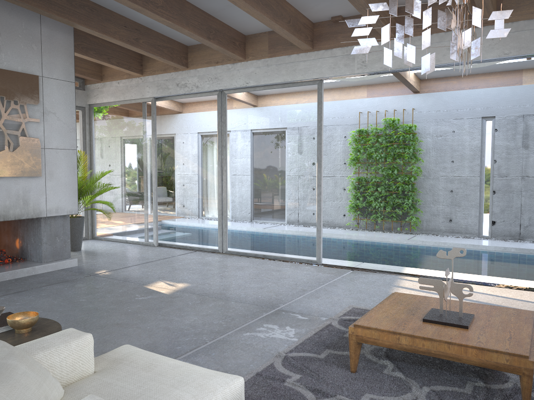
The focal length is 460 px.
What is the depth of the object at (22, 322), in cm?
279.9
